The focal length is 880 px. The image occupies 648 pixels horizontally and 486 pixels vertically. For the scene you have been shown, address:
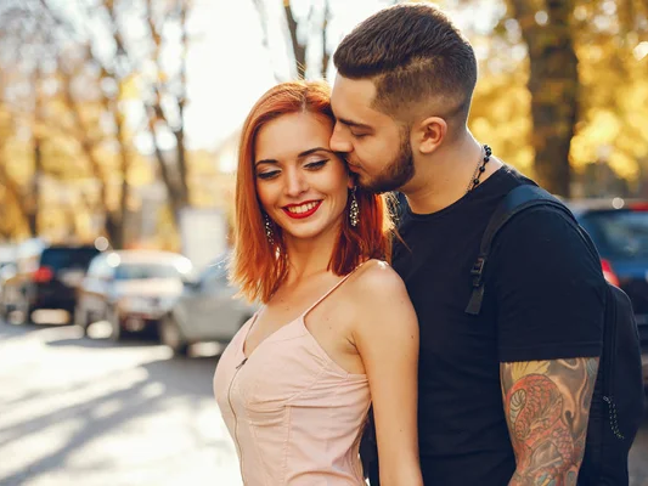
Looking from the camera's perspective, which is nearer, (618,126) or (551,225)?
(551,225)

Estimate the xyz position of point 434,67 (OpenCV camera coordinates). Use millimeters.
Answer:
(268, -426, 2141)

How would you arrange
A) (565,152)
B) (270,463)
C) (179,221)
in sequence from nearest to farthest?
(270,463), (565,152), (179,221)

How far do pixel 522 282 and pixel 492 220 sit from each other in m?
0.19

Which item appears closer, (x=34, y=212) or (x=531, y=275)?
(x=531, y=275)

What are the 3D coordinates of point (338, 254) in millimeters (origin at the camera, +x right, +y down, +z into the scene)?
(45, 35, 2709)

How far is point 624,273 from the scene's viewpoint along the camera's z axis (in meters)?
6.92

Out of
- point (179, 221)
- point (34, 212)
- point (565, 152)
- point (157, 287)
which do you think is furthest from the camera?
point (34, 212)

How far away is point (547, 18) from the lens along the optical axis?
38.7 feet

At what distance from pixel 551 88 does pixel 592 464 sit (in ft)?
37.4

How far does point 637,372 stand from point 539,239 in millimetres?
430

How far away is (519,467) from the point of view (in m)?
1.95

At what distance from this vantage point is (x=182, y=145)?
24.0 meters

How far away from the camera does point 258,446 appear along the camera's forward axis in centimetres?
236

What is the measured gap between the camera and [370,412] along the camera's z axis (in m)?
2.42

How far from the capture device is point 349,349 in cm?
234

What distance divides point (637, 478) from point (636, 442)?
38.1 inches

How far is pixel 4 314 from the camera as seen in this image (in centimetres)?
2673

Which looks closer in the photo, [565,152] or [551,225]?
[551,225]

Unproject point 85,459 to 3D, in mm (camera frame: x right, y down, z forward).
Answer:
(-2003, 1824, 7422)

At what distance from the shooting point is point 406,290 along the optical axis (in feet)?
7.47

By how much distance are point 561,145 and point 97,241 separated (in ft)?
95.2

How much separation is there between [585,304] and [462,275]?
0.33 meters
